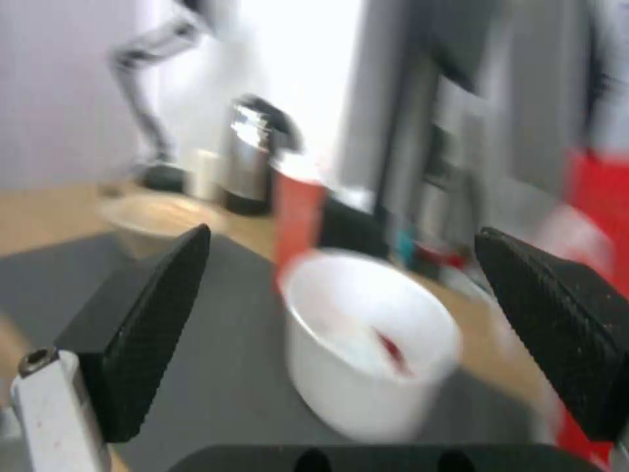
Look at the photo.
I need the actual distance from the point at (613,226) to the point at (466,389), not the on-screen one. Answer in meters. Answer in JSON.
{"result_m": 0.305}
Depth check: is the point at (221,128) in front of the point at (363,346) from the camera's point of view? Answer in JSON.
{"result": false}
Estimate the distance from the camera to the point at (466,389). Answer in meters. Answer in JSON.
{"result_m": 0.472}
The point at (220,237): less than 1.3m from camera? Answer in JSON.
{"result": true}
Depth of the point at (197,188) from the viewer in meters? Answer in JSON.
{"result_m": 0.894}
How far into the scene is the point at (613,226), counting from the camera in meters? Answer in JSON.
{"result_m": 0.226}
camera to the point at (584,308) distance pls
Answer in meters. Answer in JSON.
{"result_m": 0.075}
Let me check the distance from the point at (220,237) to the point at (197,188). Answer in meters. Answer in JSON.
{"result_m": 0.219}
